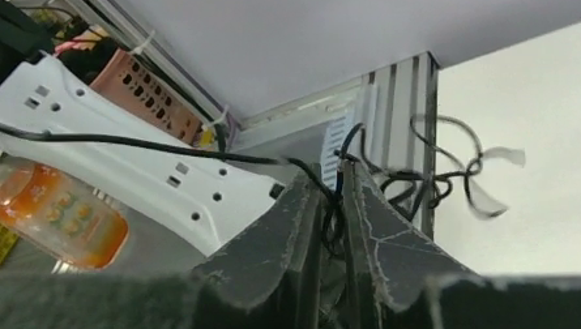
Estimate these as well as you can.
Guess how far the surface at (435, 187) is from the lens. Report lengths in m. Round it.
Looks like 0.51 m.
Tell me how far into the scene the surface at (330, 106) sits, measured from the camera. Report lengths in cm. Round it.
I'd estimate 69 cm.
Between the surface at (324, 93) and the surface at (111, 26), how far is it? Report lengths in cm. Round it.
About 27 cm, straight-line.
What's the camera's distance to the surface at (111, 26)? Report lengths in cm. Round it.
I'd say 67 cm.
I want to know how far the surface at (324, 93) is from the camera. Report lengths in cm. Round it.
The depth is 72 cm.
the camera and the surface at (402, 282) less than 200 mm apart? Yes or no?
yes
